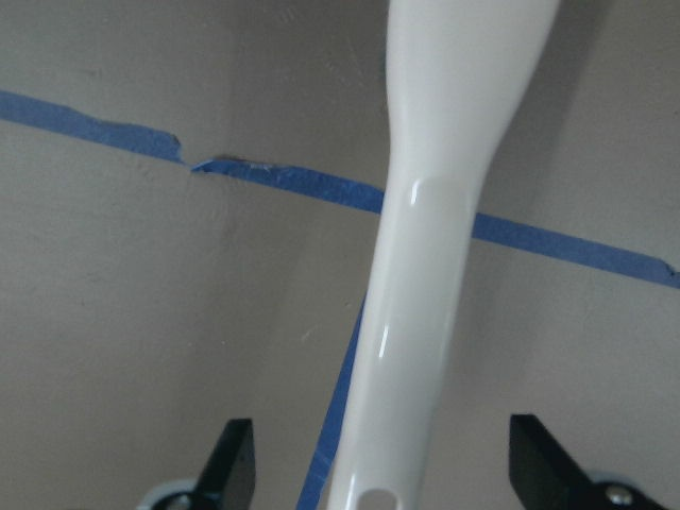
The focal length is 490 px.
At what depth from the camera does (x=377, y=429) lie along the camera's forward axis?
5.05 inches

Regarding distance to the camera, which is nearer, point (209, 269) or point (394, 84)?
point (394, 84)

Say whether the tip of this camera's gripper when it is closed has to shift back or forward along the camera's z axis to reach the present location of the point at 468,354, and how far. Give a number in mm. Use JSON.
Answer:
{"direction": "forward", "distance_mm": 46}

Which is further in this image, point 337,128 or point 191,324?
point 191,324

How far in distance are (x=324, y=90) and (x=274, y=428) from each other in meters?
0.149

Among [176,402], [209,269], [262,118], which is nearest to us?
[262,118]

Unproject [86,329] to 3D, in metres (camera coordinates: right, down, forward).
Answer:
(-0.106, 0.031, 0.206)

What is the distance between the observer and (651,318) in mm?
199

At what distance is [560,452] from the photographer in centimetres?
12.4

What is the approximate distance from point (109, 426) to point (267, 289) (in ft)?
0.345

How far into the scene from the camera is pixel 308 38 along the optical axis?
0.160 meters

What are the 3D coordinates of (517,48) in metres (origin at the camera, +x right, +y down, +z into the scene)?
(0.044, -0.052, 0.122)

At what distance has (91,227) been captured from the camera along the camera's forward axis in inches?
7.38

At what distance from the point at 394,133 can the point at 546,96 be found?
0.075 meters

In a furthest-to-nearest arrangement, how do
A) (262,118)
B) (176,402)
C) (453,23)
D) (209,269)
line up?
(176,402)
(209,269)
(262,118)
(453,23)

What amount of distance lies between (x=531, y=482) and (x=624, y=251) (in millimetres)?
101

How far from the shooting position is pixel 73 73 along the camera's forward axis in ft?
0.542

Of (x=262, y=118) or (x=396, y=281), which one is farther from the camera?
(x=262, y=118)

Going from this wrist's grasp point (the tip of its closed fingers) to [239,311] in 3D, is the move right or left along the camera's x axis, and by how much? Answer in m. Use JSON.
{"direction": "left", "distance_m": 0.054}

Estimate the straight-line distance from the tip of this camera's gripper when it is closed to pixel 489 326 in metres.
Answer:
0.070

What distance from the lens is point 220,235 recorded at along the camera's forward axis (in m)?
0.188

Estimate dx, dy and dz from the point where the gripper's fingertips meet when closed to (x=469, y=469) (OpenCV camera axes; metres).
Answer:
(0.048, 0.043, 0.072)

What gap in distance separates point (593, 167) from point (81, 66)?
0.589 ft

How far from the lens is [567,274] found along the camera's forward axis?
0.191 meters

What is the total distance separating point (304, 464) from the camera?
0.768 feet

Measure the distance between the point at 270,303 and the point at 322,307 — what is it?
0.021 m

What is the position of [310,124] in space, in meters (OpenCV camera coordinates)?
(-0.011, -0.046, 0.171)
